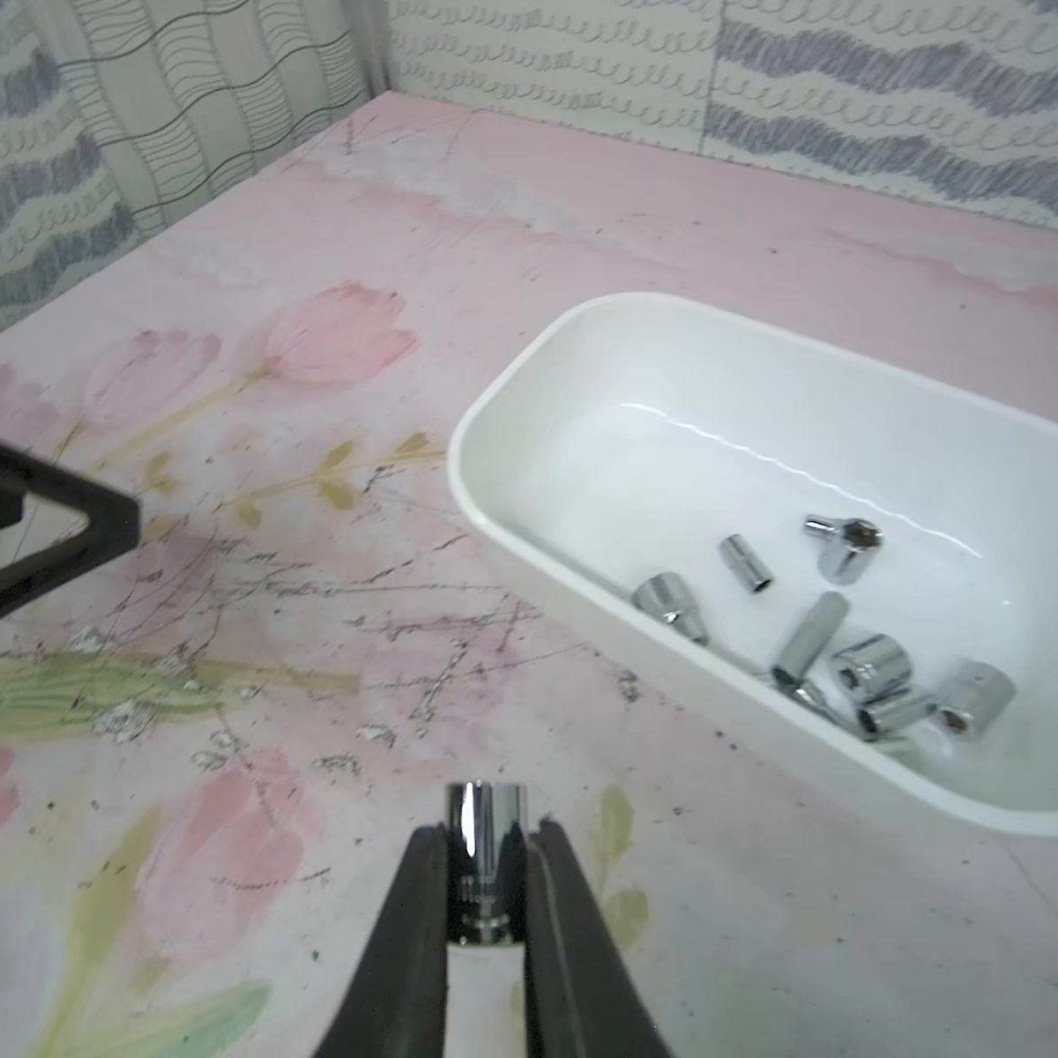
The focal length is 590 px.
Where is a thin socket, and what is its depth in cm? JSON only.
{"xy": [744, 563], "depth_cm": 28.2}
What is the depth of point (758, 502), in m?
0.307
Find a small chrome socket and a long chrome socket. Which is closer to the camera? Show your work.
Small chrome socket: pixel (850, 538), depth ~ 27.0 cm
Long chrome socket: pixel (979, 689), depth ~ 23.7 cm
Compare the depths: 23.7 < 27.0
Closer to the camera: long chrome socket
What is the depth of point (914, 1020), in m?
0.188
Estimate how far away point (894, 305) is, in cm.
38.6
